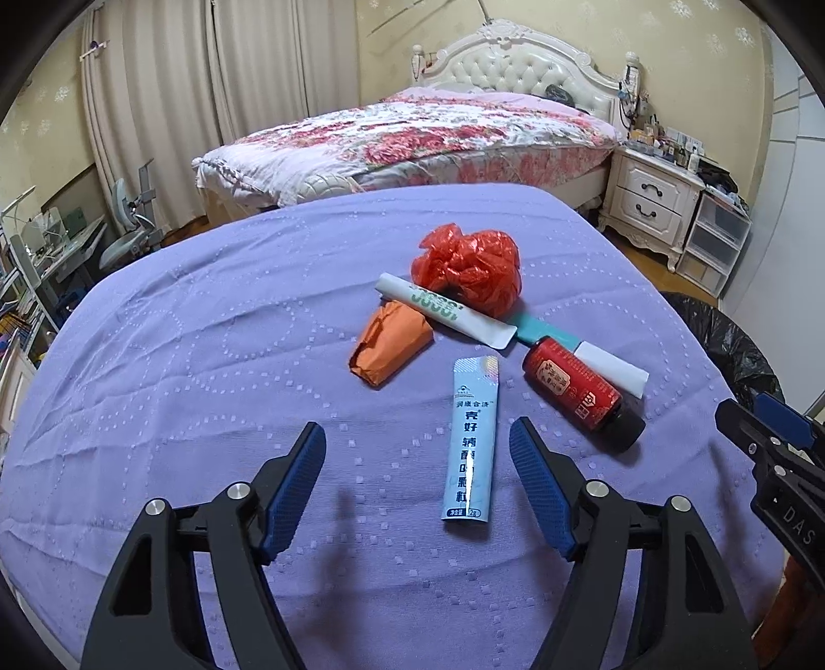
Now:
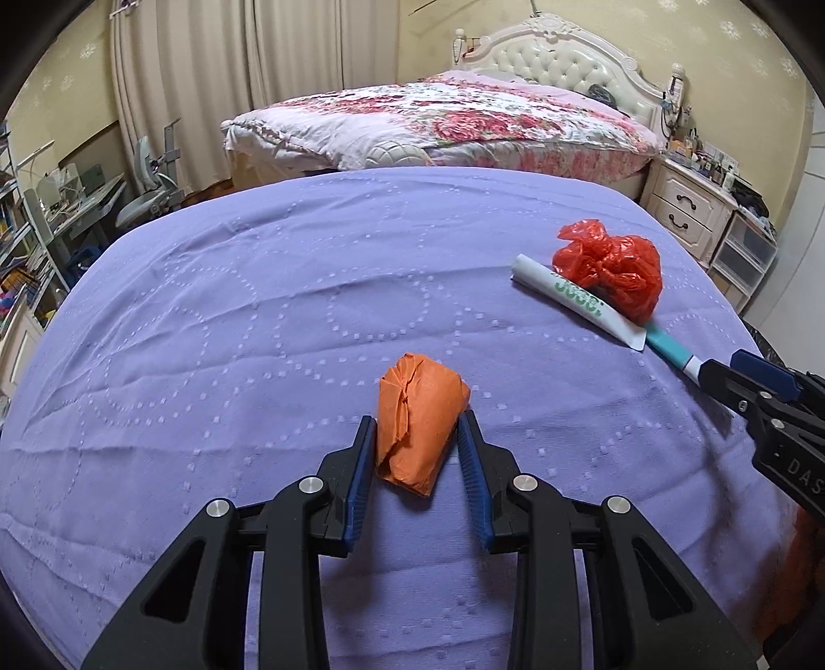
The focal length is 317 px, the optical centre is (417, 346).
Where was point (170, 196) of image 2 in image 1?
[149, 235]
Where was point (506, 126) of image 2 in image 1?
[442, 140]
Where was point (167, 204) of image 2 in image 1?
[147, 243]
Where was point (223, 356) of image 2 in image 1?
[155, 378]
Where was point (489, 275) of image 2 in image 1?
[354, 293]
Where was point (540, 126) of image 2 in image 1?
[481, 135]
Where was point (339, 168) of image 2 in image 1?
[278, 204]
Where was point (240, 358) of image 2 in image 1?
[165, 379]
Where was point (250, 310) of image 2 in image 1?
[176, 341]
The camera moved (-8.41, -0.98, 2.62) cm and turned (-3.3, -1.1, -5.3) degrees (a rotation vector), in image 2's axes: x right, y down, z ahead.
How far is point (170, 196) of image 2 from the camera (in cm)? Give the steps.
Match in image 1: (149, 235)
Lens distortion: too large to triangulate
Depth by eye ~ 135.8 cm
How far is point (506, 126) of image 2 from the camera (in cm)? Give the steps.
Match in image 1: (442, 140)
Lens distortion: too large to triangulate
Depth by eye ~ 56.7 cm
